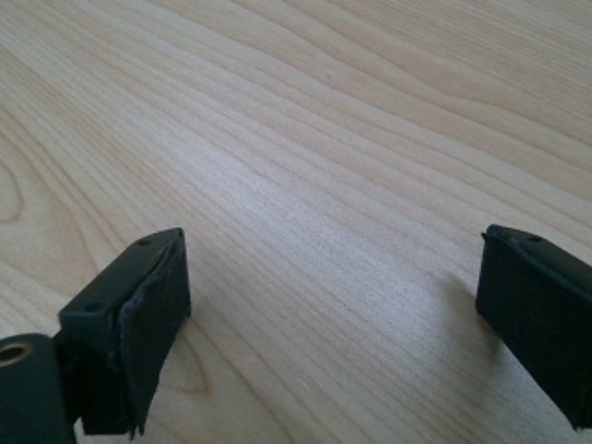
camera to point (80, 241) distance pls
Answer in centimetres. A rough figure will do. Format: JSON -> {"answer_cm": 12}
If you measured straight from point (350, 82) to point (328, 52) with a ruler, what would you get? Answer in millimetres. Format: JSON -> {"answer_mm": 18}
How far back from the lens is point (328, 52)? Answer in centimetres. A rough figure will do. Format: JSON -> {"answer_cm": 15}
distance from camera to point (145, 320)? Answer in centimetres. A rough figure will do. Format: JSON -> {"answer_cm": 7}
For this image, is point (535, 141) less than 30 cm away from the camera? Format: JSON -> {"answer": true}
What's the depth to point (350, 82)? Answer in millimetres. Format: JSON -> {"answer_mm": 146}
